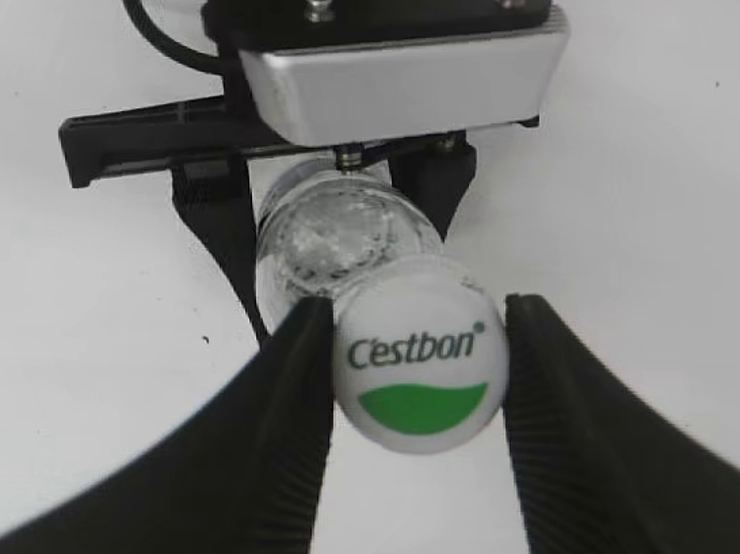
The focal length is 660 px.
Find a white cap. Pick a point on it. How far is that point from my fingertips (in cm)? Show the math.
Where the fingertips would meet: at (422, 346), depth ≈ 12.1 cm
White cap: at (420, 360), depth ≈ 10.8 cm
Forward = object depth − fingertip depth = 10.8 − 12.1 = -1.3 cm
Right of the fingertips ≈ 0.0 cm
Down from the fingertips ≈ 0.0 cm
Distance = √(forward² + right² + down²) = √((-1.3)² + 0.0² + 0.0²) = 1.3 cm
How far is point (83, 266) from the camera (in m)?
0.288
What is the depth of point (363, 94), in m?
0.141
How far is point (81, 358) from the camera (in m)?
0.293
